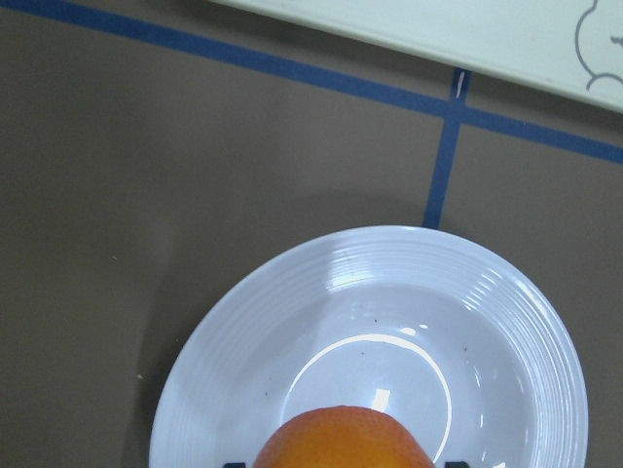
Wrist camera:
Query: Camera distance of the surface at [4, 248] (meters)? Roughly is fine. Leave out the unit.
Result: 0.21
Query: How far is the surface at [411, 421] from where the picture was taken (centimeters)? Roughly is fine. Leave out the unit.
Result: 25
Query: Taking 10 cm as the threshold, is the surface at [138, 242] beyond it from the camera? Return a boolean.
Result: True
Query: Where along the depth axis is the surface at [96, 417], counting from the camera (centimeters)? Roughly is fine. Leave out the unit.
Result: 22
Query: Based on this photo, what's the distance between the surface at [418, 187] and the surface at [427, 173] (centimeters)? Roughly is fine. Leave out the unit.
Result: 1
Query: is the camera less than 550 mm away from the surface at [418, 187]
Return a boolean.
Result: True
